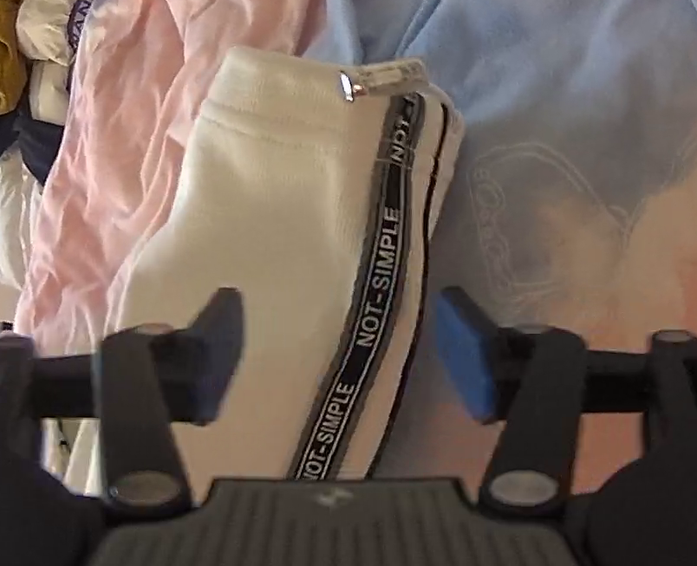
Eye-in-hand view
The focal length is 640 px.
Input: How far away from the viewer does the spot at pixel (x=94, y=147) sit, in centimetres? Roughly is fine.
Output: That's 47 centimetres.
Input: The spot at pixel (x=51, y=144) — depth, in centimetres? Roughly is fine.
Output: Maybe 100 centimetres.
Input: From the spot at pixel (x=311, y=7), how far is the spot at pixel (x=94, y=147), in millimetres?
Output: My estimate is 237 millimetres.
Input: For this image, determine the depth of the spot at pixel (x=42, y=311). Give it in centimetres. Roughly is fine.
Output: About 53 centimetres from the camera.
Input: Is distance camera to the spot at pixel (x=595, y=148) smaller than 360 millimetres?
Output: yes
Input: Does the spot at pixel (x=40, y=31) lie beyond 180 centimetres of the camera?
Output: no
